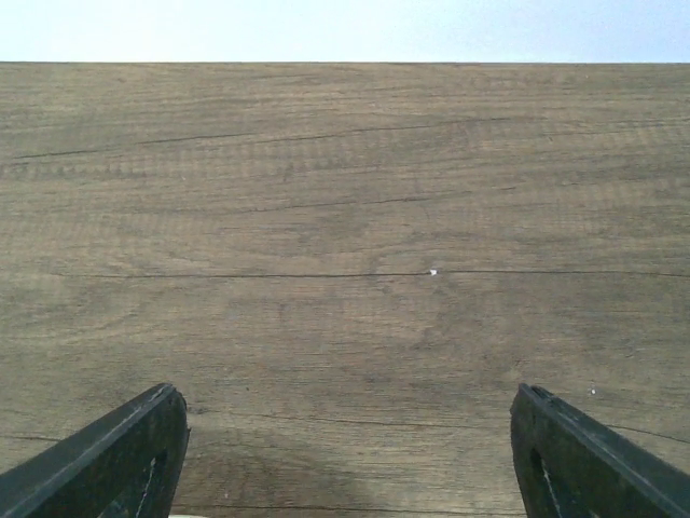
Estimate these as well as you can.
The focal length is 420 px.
> Does point x=323, y=63 fall at a range of less than 0.7 m from the camera? (Y/N)
Y
> Does point x=594, y=38 fall at a range of less than 0.13 m from the camera? (Y/N)
N
> Does point x=349, y=382 fall at a range of less than 0.47 m from the camera? (Y/N)
Y
> Does point x=619, y=213 fall at a range of less than 0.2 m from the camera? (Y/N)
N
> Does point x=623, y=331 fall at a range of less than 0.16 m from the camera? (Y/N)
N
> Does point x=493, y=231 fall at a range of less than 0.1 m from the camera? (Y/N)
N
> Give the depth of point x=217, y=324 relative to the camera. Give it in m.
approx. 0.236 m
> How far is point x=217, y=324 to point x=493, y=231 in m?
approx. 0.173 m
